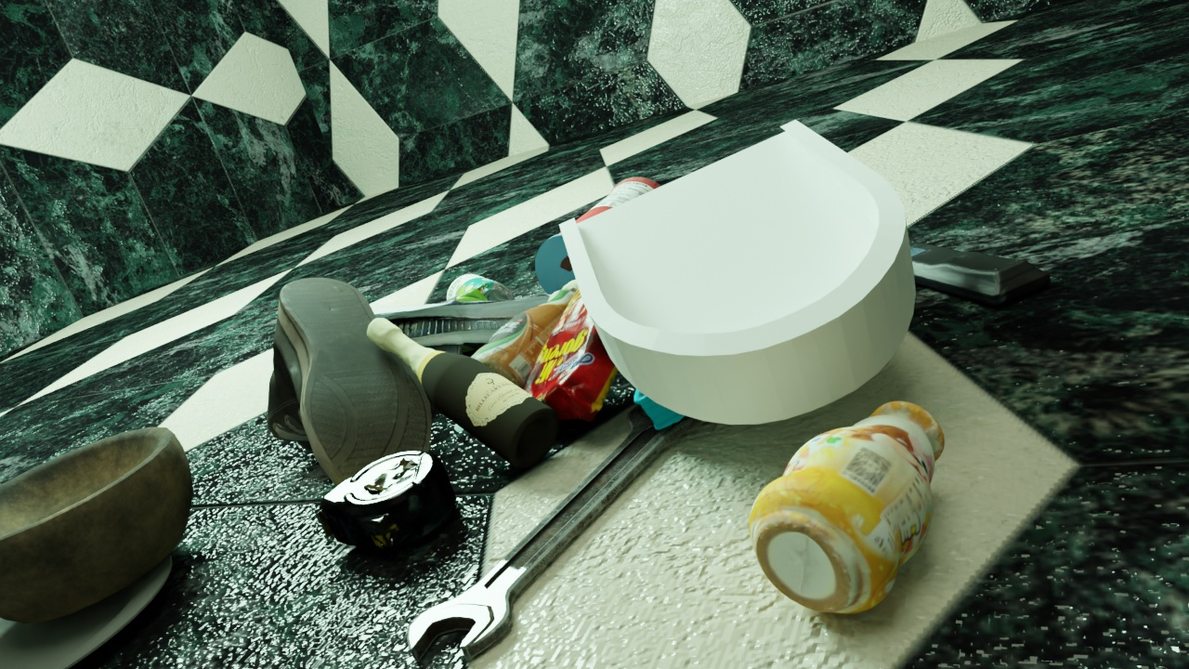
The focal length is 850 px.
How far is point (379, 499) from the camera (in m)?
0.519
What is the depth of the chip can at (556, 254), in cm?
97.2
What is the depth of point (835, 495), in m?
0.340
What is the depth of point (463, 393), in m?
0.592
